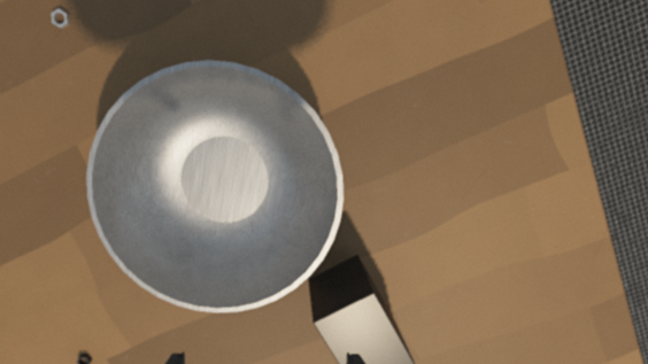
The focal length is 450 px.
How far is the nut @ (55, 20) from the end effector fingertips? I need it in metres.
About 0.248 meters from the nut @ (55, 20).

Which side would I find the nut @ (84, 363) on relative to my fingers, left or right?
My answer: left.

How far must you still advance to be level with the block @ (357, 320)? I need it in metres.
That'd be 0.096 meters.

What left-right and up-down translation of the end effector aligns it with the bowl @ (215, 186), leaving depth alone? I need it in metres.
0.034 meters left and 0.026 meters up, roughly.

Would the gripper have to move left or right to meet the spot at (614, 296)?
Pretty sure it's right.

